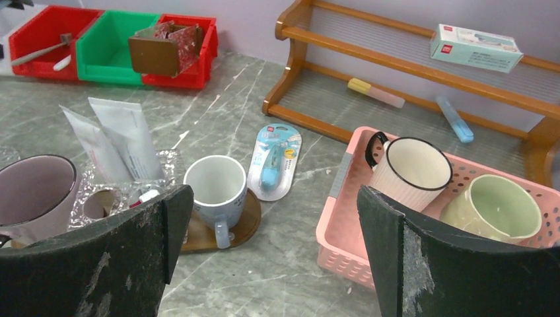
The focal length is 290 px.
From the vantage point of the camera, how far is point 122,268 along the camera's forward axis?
3.39 inches

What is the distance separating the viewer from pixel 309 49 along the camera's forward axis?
24.40 inches

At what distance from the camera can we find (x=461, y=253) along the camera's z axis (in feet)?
0.20

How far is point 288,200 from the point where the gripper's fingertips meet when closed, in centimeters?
29.4

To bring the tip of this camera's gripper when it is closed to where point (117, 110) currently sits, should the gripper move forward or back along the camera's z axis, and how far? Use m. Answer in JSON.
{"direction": "forward", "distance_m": 0.116}

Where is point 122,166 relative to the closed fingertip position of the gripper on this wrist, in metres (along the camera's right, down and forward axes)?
(-0.170, -0.008, 0.159)

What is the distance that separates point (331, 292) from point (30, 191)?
1.257 feet

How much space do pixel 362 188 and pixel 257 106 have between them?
0.46m

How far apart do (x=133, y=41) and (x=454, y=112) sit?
59.1 cm

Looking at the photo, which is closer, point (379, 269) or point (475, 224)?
point (379, 269)

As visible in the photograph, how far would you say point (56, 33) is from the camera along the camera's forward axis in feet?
2.04

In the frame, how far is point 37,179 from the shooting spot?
0.33m

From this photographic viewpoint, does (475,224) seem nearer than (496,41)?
Yes

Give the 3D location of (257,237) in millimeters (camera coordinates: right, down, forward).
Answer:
(-39, 111, 398)

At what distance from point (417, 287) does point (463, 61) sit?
44.8 cm

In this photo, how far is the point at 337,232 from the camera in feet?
1.34

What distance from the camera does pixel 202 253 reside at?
378 millimetres

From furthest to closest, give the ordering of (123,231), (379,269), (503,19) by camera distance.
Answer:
1. (503,19)
2. (379,269)
3. (123,231)

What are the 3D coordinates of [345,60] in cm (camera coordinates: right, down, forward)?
(12.8, -20.5, 60.5)

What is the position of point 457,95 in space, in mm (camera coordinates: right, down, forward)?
(343, -122, 564)

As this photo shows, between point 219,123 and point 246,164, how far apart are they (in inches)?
4.34

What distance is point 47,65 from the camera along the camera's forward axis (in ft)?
1.77

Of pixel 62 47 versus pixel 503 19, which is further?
pixel 62 47

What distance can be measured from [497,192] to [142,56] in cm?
57.9

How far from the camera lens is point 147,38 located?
18.74 inches

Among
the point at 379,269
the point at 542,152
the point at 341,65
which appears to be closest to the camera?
the point at 379,269

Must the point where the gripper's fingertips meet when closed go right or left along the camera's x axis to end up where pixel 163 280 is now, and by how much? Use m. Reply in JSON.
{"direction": "left", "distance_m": 0.043}
